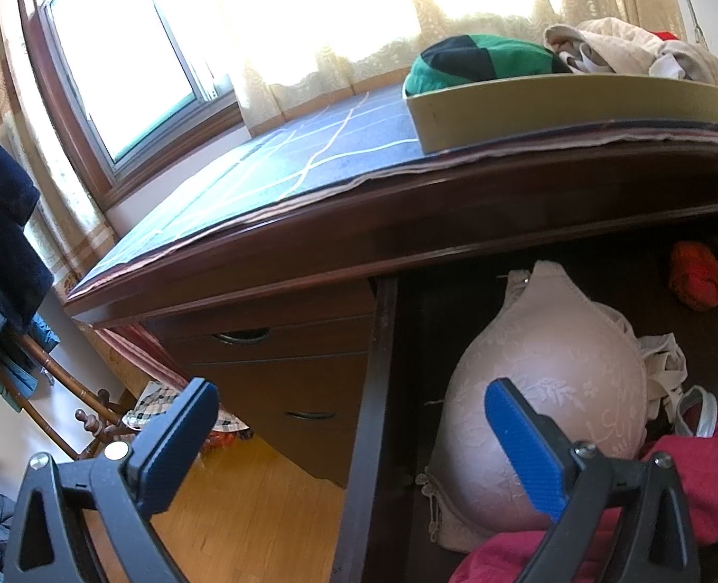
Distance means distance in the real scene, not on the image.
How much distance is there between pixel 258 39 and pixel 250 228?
63.9cm

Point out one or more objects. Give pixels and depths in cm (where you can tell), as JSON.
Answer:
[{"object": "drawer", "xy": [375, 404], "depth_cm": 14.2}, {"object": "dark wooden dresser", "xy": [306, 240], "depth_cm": 17.8}, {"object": "blue checked cloth", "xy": [306, 150]}, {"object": "shallow yellow-green tray", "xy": [571, 107], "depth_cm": 11.8}, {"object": "beige lace bra", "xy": [543, 376]}, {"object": "dark red garment", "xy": [702, 477]}]

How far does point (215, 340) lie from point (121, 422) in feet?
2.950

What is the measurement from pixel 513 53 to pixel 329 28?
1.886 feet

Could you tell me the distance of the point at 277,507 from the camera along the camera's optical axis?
0.724m

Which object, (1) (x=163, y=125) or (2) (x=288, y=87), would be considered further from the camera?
(1) (x=163, y=125)

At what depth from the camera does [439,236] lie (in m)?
0.168

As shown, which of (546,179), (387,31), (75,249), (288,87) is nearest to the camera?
(546,179)

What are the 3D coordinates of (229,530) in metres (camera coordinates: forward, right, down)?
(0.685, -0.367, 0.690)

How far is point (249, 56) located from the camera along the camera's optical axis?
550 mm

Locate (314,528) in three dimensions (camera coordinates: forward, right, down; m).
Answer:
(0.658, -0.108, 0.604)

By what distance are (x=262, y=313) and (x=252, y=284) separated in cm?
7.7

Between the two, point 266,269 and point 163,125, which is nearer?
point 266,269

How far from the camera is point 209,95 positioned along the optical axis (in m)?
0.716

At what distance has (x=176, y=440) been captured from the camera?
0.076m

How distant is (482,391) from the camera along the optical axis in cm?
13.1

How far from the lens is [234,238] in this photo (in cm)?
17.9

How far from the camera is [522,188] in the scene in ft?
0.450
